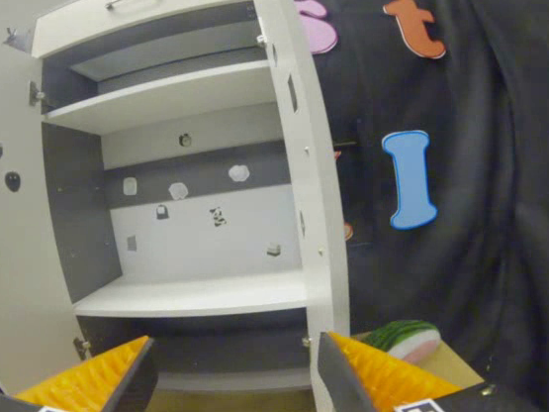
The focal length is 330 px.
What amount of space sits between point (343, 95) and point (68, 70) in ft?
2.409

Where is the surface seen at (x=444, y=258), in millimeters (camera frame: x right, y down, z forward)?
(566, 192, 927)

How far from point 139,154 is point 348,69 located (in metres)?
0.653

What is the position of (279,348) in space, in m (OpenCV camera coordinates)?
(0.023, 0.408, 0.734)

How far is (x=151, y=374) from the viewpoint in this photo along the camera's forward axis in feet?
0.397

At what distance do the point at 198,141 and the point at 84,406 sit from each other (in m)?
0.748

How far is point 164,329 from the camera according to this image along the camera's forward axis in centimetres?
82.8

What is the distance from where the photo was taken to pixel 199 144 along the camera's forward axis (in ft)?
2.495

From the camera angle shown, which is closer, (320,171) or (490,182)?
(320,171)

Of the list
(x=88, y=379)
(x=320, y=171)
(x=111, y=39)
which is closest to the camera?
(x=88, y=379)

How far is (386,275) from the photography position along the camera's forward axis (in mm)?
927

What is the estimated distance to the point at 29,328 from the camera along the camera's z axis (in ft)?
1.190

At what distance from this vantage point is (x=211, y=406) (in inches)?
22.95

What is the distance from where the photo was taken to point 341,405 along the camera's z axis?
102 millimetres

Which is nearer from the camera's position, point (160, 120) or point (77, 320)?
point (77, 320)

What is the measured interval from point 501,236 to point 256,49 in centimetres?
104.2

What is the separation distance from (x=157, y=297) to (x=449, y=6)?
1.401 metres

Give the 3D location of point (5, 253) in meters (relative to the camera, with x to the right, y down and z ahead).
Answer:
(-0.404, 0.082, 0.348)

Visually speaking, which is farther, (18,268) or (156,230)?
(156,230)

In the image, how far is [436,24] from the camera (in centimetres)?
82.1

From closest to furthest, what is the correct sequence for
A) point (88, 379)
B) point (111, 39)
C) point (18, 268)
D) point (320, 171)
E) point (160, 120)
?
point (88, 379), point (320, 171), point (18, 268), point (111, 39), point (160, 120)

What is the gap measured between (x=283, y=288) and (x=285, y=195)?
0.882 feet

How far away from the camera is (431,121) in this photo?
867 mm
